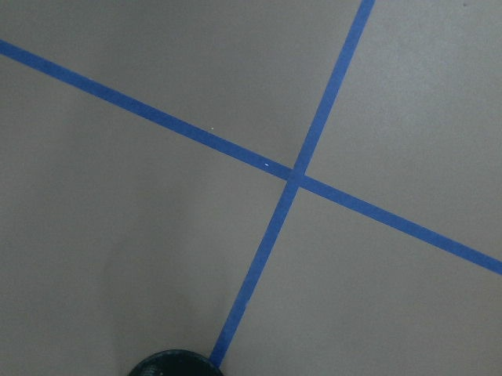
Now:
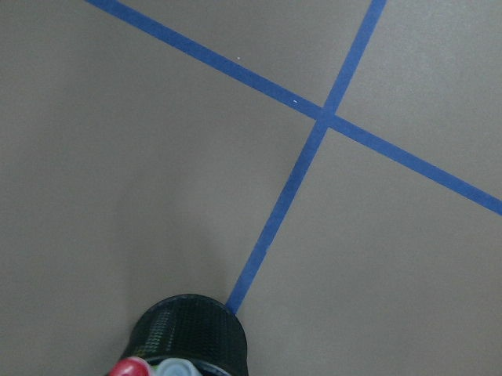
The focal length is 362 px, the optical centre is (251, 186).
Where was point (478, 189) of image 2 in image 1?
[446, 238]
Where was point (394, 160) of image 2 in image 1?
[362, 215]
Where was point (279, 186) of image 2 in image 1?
[255, 244]
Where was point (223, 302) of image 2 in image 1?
[207, 356]
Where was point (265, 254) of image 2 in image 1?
[244, 308]
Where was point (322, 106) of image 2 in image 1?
[292, 167]
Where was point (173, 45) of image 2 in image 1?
[153, 121]
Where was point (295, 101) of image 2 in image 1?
[266, 164]
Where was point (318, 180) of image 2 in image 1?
[291, 237]
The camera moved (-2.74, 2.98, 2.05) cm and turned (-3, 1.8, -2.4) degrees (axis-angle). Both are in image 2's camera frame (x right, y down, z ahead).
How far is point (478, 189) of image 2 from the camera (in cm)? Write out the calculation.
Match in image 1: (446, 238)
Lens distortion: small
Corrected for the turn = (446, 238) rotated by (3, -1.8, 2.4) degrees = (428, 226)
Shift in x = 428 - 478 = -50 px
Pixels from centre = 428 - 251 = 177 px
Depth = (focal length · move right - pixels from centre · move ahead) / shift = (362 · (-2.74) - 177 · 2.05) / (-50) = (-991.88 - 362.85) / (-50) = -1354.73 / (-50) = 27.1 cm
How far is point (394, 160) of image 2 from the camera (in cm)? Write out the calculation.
Match in image 1: (362, 215)
Lens distortion: small
Corrected for the turn = (362, 215) rotated by (3, -1.8, 2.4) degrees = (348, 200)
Shift in x = 348 - 394 = -46 px
Pixels from centre = 348 - 251 = 97 px
Depth = (focal length · move right - pixels from centre · move ahead) / shift = (362 · (-2.74) - 97 · 2.05) / (-46) = (-991.88 - 198.85) / (-46) = -1190.73 / (-46) = 25.9 cm
